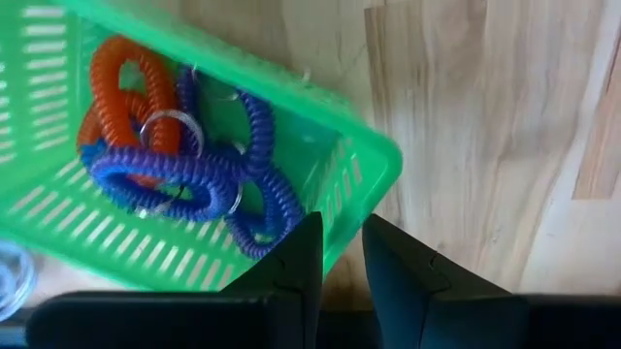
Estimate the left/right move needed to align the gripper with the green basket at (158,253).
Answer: Left: 0.086 meters.
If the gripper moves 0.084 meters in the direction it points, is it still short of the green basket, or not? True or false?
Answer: False.
